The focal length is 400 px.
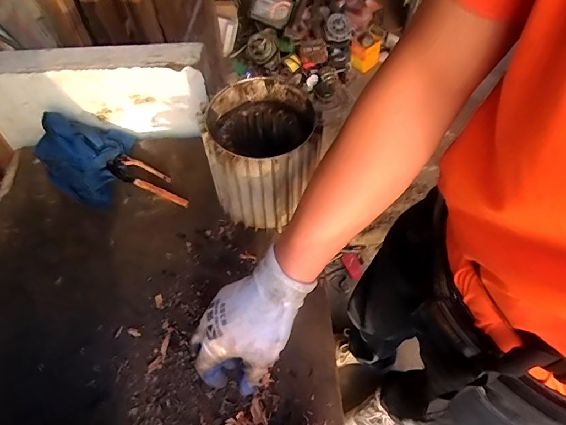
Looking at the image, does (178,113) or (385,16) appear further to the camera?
(385,16)

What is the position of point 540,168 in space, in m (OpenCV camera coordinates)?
(0.150, -0.025, 0.232)

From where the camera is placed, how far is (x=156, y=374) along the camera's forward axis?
0.471 m

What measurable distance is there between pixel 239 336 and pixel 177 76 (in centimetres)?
39.5

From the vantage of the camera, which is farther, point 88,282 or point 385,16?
point 385,16

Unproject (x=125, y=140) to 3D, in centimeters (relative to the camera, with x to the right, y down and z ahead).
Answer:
(-24.1, -11.0, 63.1)

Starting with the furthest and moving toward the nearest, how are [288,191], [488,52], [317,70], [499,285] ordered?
[317,70], [288,191], [499,285], [488,52]

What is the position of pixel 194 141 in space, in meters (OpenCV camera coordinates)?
(-0.143, -0.114, 0.659)

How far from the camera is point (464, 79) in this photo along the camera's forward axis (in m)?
0.315

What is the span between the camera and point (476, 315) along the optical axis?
0.404m

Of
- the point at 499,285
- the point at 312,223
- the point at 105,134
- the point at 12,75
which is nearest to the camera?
the point at 499,285

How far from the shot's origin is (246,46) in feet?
4.728

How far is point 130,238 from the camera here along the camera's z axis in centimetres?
56.7

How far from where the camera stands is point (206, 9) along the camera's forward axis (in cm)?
109.9

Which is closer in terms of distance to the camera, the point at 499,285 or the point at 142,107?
the point at 499,285

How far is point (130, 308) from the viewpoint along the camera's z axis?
0.511 metres

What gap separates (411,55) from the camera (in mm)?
325

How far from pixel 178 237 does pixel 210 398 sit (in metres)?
0.217

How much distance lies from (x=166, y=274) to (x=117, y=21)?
1.897 feet

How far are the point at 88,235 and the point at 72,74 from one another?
0.734ft

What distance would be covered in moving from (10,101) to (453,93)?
0.584 m

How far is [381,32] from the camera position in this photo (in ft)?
4.815

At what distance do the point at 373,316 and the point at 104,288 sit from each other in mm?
485
